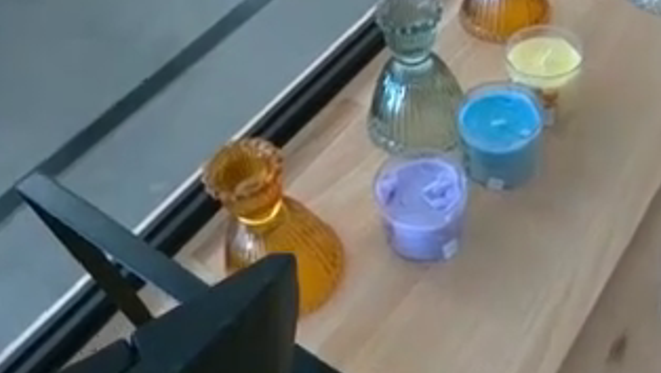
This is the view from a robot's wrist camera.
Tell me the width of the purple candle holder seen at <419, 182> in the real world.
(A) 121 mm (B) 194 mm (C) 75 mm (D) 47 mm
(D)
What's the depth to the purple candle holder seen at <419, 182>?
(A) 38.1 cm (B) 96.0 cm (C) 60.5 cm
(A)
